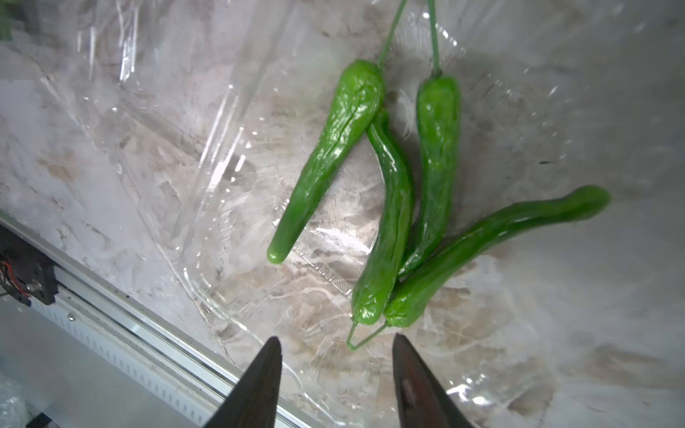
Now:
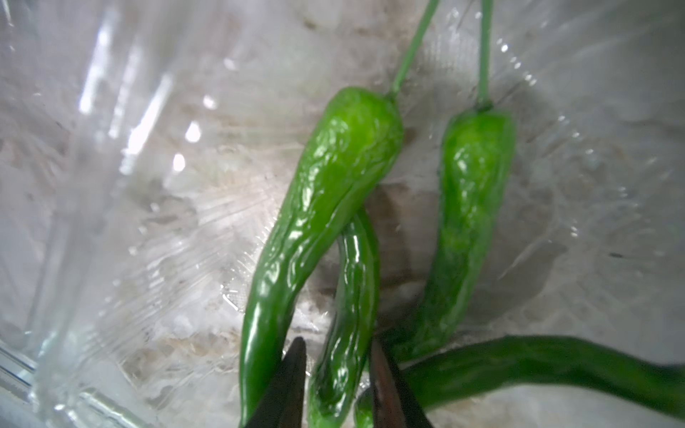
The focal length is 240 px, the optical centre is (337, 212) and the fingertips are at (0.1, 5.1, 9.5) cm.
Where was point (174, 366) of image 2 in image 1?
[238, 298]
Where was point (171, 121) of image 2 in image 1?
[248, 107]
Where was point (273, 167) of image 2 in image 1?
[306, 131]
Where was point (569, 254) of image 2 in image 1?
[511, 166]
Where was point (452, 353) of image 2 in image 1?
[445, 246]
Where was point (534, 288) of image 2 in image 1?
[491, 195]
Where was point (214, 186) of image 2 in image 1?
[268, 149]
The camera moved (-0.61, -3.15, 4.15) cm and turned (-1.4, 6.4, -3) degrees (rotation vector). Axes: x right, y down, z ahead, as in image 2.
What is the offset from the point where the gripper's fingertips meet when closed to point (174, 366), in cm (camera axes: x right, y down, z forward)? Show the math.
In image 1: (238, 298)
Lens distortion: small
With the camera's turn undone = (238, 298) rotated by (1.4, -6.4, 3) degrees = (201, 290)
Parallax in y = 290 - 366 = -76 px
Pixels from centre = 290 - 212 = 78 px
Depth = (focal length · move down - pixels from centre · move ahead) / parallax = (240 · (-3.15) - 78 · 4.15) / (-76) = (-756 - 323.7) / (-76) = -1079.7 / (-76) = 14.2 cm
Right of the camera ≈ -9.7 cm
Down from the camera ≈ 8.5 cm
Offset = (right, down, depth) - fingertips = (-9.7, 8.5, 14.2) - (0.1, 5.1, 9.5) = (-9.8, 3.4, 4.7) cm
Between the fingers? no
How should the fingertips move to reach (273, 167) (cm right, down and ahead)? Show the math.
In image 1: (306, 131)
Lens distortion: small, but non-square pixels can throw off triangulation
Estimated depth ≈ 8.9 cm
Right of the camera = (x - centre x) · depth / focal length = (273 - 337) · 8.9 / 240 = -2.4 cm
Down from the camera = (y - centre y) · depth / focal length = (167 - 212) · 8.9 / 240 = -1.7 cm
Offset = (right, down, depth) - fingertips = (-2.4, -1.7, 8.9) - (0.1, 5.1, 9.5) = (-2.5, -6.8, -0.6) cm
Between the fingers? no
